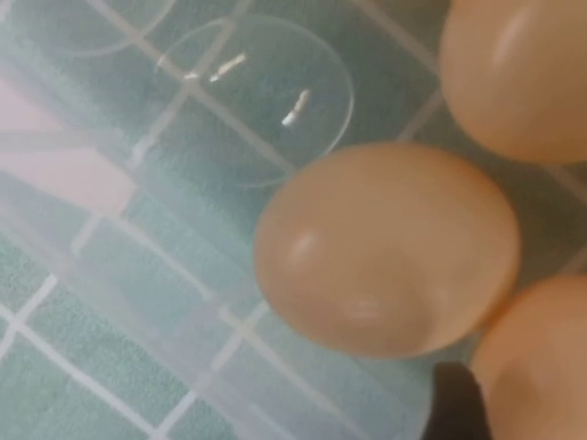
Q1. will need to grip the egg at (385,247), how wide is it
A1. 49 mm

